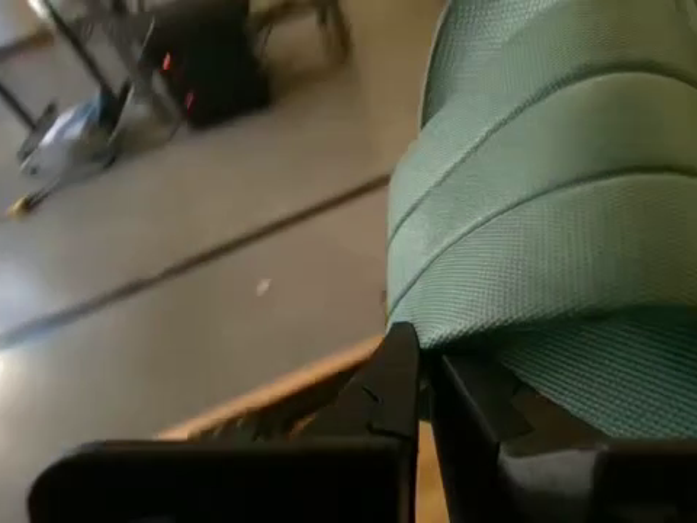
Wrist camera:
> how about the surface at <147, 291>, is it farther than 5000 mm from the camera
no
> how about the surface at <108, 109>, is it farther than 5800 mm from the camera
no
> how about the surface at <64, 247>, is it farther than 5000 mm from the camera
no
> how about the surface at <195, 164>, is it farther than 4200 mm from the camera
no
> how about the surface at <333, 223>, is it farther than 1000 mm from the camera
yes
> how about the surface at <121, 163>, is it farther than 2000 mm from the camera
yes
